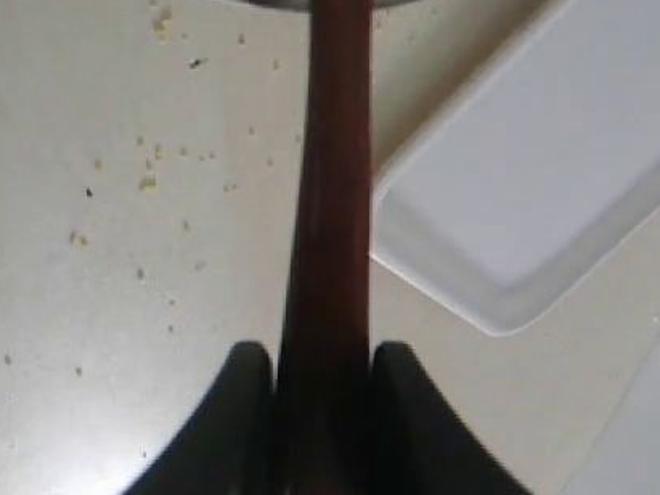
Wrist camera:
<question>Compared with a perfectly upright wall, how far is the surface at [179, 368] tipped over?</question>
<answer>90 degrees.</answer>
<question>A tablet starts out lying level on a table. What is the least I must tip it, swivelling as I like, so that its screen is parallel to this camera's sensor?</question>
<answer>58 degrees.</answer>
